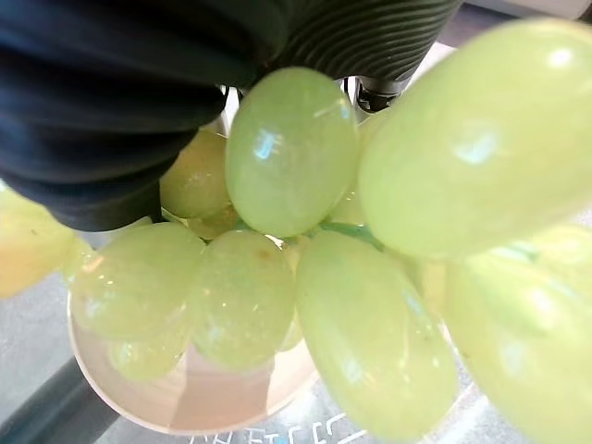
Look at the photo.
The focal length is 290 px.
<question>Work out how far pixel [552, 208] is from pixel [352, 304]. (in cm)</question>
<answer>They're about 3.9 cm apart.</answer>
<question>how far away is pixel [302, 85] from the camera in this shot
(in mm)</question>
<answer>I'd say 65 mm.</answer>
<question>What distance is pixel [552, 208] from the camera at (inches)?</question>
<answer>About 1.9 in from the camera.</answer>
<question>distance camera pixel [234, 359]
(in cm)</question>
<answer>The camera is 7.5 cm from pixel [234, 359].</answer>
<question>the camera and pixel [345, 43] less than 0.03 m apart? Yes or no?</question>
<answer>no</answer>
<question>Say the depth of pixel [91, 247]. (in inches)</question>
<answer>Looks like 3.1 in.</answer>
